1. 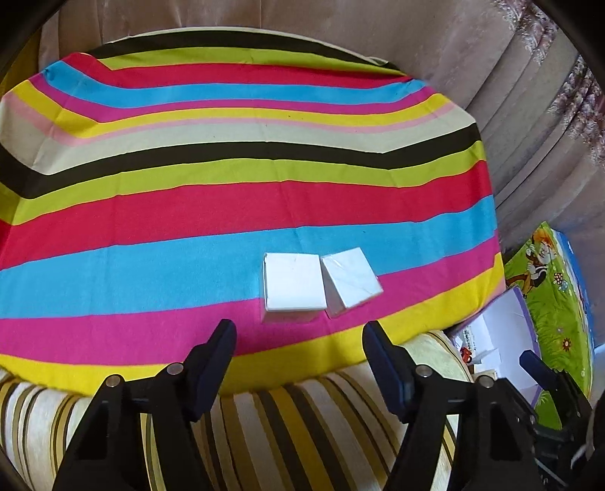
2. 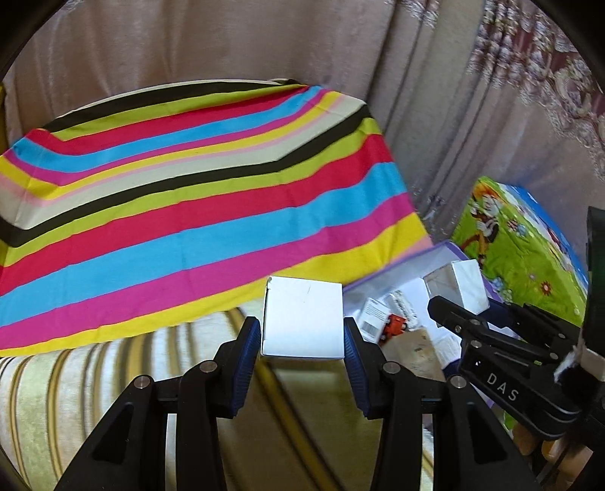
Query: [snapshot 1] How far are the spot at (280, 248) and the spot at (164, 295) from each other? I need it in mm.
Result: 109 millimetres.
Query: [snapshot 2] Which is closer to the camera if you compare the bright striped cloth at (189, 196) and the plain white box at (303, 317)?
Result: The plain white box.
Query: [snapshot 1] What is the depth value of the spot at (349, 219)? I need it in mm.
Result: 253 millimetres.
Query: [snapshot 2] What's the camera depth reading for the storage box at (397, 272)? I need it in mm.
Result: 335 millimetres.
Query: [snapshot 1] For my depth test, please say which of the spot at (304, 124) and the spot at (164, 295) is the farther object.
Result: The spot at (304, 124).
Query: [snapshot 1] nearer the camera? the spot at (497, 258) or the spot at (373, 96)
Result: The spot at (497, 258).
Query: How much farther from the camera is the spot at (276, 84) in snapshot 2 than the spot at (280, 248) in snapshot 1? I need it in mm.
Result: 328 millimetres.
